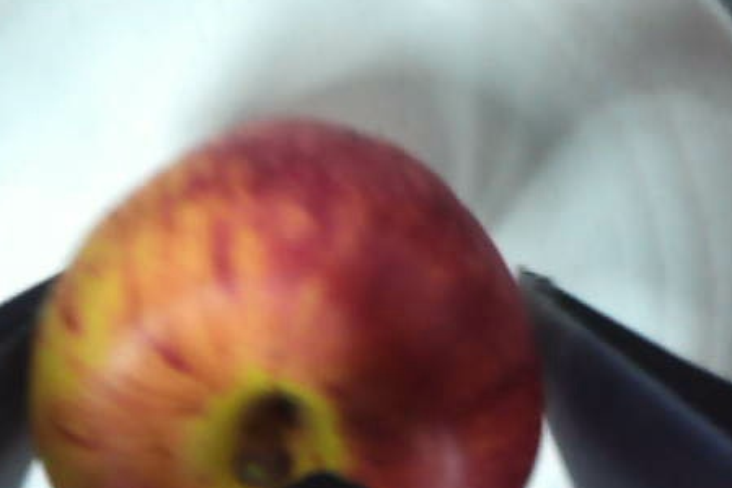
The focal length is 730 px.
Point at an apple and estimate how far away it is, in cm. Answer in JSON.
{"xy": [286, 327], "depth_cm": 8.5}
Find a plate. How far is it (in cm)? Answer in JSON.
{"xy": [106, 0], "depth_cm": 13.9}
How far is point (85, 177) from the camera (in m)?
0.150
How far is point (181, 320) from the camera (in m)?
0.086
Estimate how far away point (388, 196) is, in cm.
9.4
